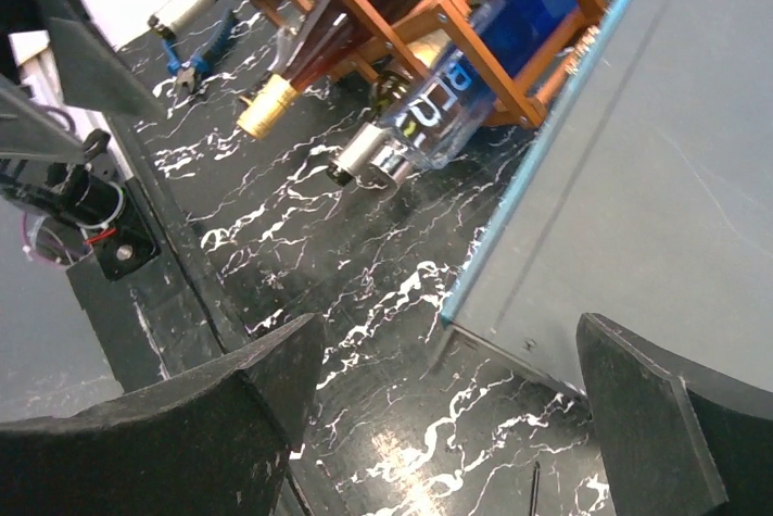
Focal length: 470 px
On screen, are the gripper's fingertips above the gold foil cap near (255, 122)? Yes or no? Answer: No.
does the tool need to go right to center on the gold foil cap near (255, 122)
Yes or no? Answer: No.
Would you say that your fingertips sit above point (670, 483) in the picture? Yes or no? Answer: Yes.
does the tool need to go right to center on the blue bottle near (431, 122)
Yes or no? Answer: No.
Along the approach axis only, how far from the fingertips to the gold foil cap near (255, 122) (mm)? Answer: 315 mm.
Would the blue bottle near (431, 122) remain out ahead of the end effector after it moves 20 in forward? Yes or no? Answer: No.
